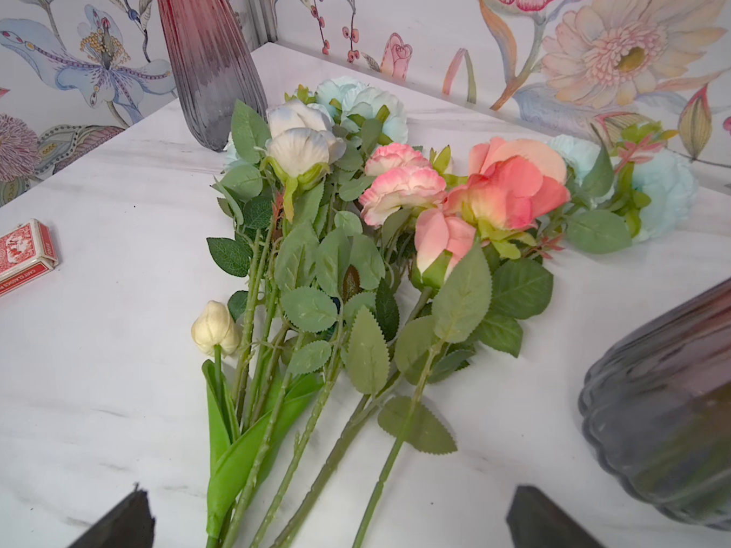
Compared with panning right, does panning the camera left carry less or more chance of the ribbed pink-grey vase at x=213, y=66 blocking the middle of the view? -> More
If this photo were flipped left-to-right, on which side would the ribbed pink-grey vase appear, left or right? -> Right
